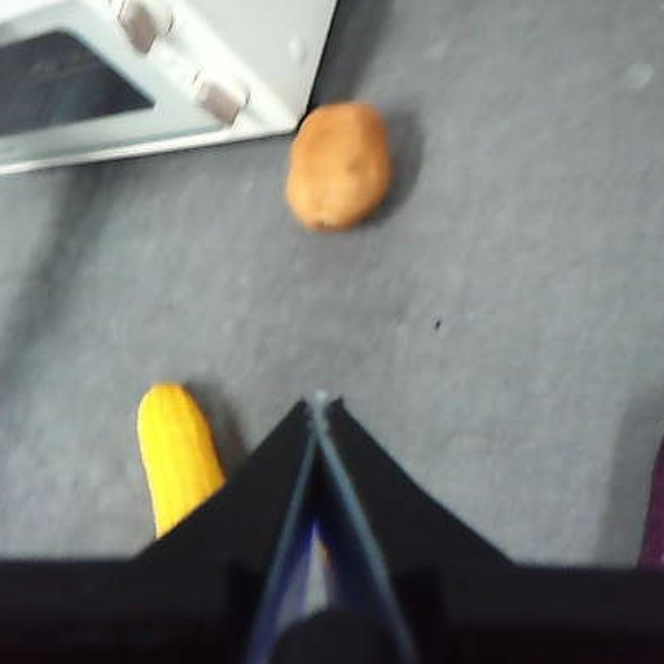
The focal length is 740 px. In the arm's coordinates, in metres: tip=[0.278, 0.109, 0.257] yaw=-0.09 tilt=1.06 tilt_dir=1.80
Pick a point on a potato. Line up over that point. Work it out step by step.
Potato: at (340, 165)
Spot straight below the gripper: (606, 629)
Gap right in the image ≈ -0.090 m
Gap up in the image ≈ 0.248 m
Image right, in the arm's axes = (cos(yaw), sin(yaw)) = (cos(-0.09), sin(-0.09)) = (0.996, -0.090)
Image up, in the arm's axes = (-sin(yaw), cos(yaw)) = (0.090, 0.996)
Move = gap right · image right + gap up · image up = -0.090 · (0.996, -0.090) + 0.248 · (0.090, 0.996) = (-0.067, 0.255) m
Goal = tip + move = (0.278, 0.109) + (-0.067, 0.255) = (0.211, 0.364) m
Distance to move = √((-0.067)² + 0.255²) = 0.264 m
Lined up already (within 0.02 m)? 0.264 ≥ 0.02, so no
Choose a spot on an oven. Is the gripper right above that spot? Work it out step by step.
Oven: at (99, 4)
Spot straight below the gripper: (606, 629)
Gap right in the image ≈ -0.185 m
Gap up in the image ≈ 0.320 m
Image right, in the arm's axes = (cos(yaw), sin(yaw)) = (cos(-0.09), sin(-0.09)) = (0.996, -0.090)
Image up, in the arm's axes = (-sin(yaw), cos(yaw)) = (0.090, 0.996)
Move = gap right · image right + gap up · image up = -0.185 · (0.996, -0.090) + 0.320 · (0.090, 0.996) = (-0.155, 0.335) m
Goal = tip + move = (0.278, 0.109) + (-0.155, 0.335) = (0.123, 0.444) m
Distance to move = √((-0.155)² + 0.335²) = 0.369 m
Lined up (within 0.02 m)? 0.369 ≥ 0.02, so no
